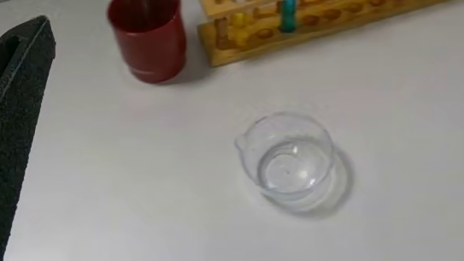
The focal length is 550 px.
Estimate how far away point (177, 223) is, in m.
0.516
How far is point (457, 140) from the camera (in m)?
0.546
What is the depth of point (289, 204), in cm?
51.7
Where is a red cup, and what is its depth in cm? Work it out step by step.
Location: (146, 5)
Edges: (118, 44), (181, 20)
Span in pixels = √((181 - 118)² + (44 - 20)²) = 67 px
Real span ≈ 7.3 cm
Distance = focal length × real span / span in pixels = 550 × 7.3 / 67 = 59.9 cm
